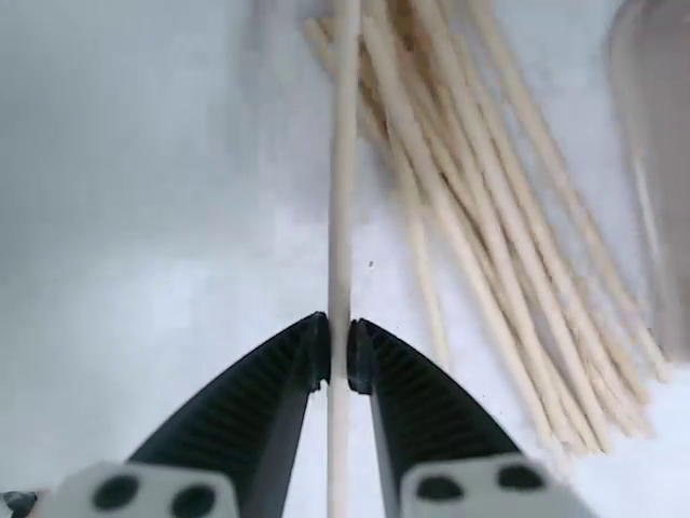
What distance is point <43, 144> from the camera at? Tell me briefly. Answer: About 15.1 centimeters.
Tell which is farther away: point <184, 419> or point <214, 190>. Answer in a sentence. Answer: Point <214, 190> is farther.
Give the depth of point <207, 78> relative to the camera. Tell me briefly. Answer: Maybe 15.4 centimeters.
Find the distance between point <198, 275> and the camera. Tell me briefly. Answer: 17.2 centimeters from the camera.
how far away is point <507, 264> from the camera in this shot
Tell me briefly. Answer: About 18.5 centimeters from the camera.
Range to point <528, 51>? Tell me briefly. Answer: Close to 17.0 centimeters.
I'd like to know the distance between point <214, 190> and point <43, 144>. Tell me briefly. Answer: 5.2 centimeters
